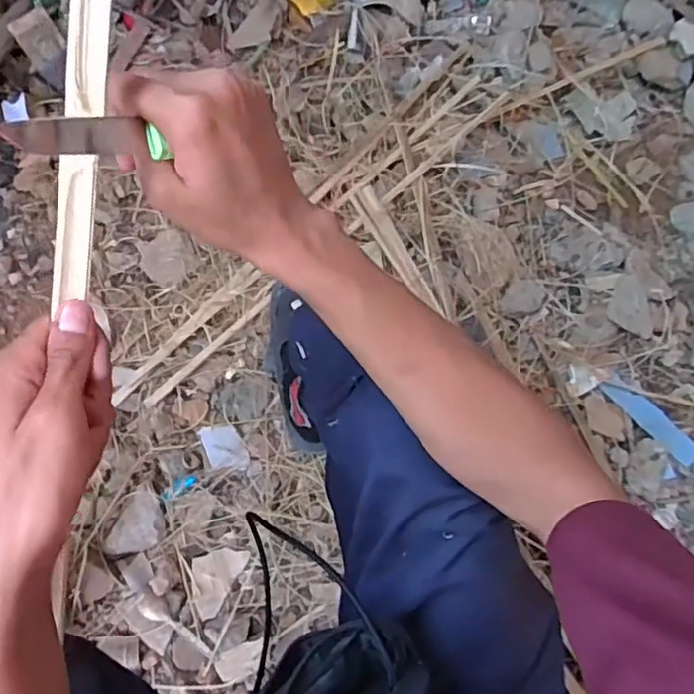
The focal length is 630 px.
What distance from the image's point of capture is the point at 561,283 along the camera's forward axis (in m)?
1.18

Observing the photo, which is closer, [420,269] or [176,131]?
[176,131]

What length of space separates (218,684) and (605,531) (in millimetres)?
727

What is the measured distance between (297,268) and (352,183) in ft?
2.62

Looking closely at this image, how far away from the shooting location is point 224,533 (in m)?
0.96

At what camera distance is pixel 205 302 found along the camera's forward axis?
1.04m

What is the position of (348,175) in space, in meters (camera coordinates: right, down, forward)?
(-0.003, -0.306, 1.143)

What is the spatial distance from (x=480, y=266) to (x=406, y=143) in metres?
0.26

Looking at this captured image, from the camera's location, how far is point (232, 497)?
38.59 inches

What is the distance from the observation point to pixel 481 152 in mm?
1199

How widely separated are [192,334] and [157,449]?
19.9 cm

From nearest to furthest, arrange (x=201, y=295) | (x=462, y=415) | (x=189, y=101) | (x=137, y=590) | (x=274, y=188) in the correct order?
(x=189, y=101), (x=274, y=188), (x=462, y=415), (x=137, y=590), (x=201, y=295)

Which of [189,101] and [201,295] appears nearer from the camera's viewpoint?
[189,101]

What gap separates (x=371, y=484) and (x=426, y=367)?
14.2cm

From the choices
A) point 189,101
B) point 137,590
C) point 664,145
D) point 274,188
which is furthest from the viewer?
point 664,145

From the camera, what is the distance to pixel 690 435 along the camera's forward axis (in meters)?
1.12

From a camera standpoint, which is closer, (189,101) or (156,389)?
(189,101)

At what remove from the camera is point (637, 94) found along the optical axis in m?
1.34

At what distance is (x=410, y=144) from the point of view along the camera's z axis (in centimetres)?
118.0

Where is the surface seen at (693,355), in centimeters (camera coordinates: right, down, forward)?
(59.8, 1.6, 117.9)

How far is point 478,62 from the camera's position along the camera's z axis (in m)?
1.26

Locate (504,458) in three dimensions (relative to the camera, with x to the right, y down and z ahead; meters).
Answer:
(0.102, 0.075, 0.431)

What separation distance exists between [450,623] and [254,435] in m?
0.56
